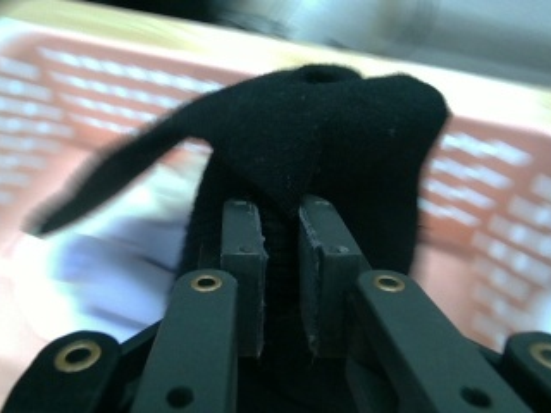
**Compute the depth of the spot at (50, 50) in camera coordinates. In mm, please. Tell me briefly.**
205 mm.

**Looking at this photo, what's the depth of the dark fabric near (328, 136)? In mm, please. Tell me briefly. Answer "null" if you can't see it.**
103 mm, roughly.

**Estimate how far the spot at (121, 92) lies from the spot at (510, 67) in the physical scene. In mm, please. Tell me briefly.**
Around 1763 mm, point to point.

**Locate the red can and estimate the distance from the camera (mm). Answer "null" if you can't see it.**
null

